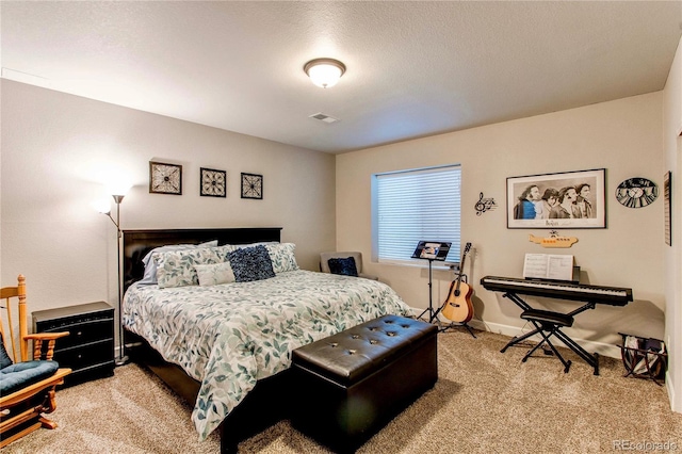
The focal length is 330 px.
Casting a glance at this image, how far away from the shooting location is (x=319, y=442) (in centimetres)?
204

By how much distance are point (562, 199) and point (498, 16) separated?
2.37 metres

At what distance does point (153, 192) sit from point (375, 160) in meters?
3.13

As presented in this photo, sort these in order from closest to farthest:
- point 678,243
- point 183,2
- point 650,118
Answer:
point 183,2 → point 678,243 → point 650,118

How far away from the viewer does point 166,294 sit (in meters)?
2.80

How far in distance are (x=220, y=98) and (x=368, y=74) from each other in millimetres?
1467

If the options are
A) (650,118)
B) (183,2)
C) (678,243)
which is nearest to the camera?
(183,2)

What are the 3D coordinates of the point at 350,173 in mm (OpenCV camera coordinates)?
(153, -912, 5570)

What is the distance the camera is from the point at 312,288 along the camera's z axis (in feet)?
9.84

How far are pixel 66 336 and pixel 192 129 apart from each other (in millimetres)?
2444

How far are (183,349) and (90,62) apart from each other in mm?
2230

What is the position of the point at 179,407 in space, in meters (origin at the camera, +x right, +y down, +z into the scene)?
(-1.19, 1.33, 2.42)

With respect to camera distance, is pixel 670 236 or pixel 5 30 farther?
pixel 670 236

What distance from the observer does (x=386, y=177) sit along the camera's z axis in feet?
17.3

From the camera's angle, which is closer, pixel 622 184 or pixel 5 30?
pixel 5 30

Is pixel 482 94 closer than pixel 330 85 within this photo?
No

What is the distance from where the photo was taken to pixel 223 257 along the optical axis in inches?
138

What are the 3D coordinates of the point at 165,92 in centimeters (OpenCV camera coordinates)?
(-160, -123, 300)

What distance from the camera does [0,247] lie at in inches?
108

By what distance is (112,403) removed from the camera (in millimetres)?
2508

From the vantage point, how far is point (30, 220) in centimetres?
287

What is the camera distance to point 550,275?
135 inches

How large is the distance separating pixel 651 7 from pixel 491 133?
2170 millimetres
